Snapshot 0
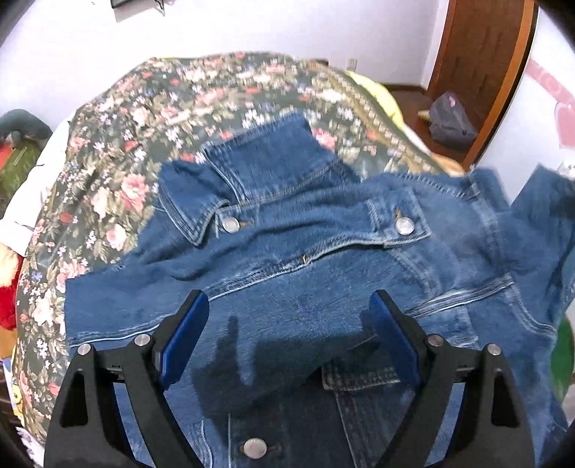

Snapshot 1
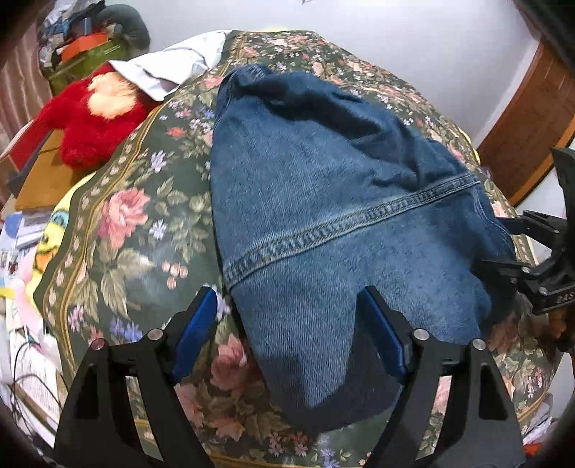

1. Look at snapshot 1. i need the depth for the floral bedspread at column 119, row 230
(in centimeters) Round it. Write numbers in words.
Fourteen centimetres.
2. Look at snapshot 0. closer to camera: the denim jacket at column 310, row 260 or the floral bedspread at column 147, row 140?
The denim jacket.
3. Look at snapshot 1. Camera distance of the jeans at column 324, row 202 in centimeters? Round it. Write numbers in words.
Thirteen centimetres.
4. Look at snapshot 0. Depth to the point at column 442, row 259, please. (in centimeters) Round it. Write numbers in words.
Sixteen centimetres.
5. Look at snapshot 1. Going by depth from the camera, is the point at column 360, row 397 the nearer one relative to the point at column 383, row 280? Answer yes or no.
Yes.
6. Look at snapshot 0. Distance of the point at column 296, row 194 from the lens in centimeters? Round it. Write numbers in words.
Twenty-four centimetres.
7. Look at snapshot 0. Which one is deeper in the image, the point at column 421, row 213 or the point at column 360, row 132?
The point at column 360, row 132.
